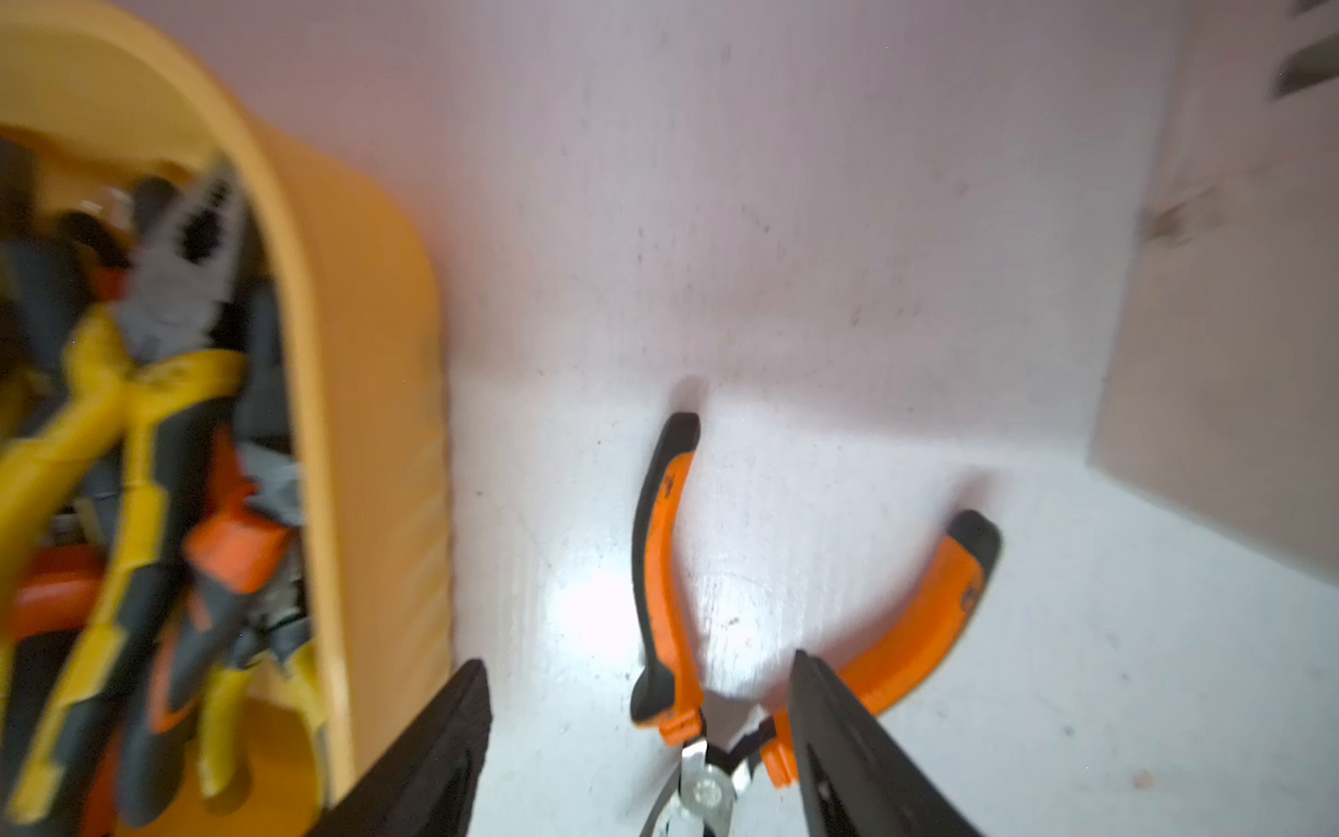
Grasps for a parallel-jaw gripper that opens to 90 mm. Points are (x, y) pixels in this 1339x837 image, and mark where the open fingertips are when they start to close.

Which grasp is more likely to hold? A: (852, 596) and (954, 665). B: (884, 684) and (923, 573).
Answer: A

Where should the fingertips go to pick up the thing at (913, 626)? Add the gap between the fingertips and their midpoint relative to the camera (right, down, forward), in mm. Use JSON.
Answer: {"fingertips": [[872, 573], [981, 638]], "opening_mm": 35, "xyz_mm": [77, 49, 132]}

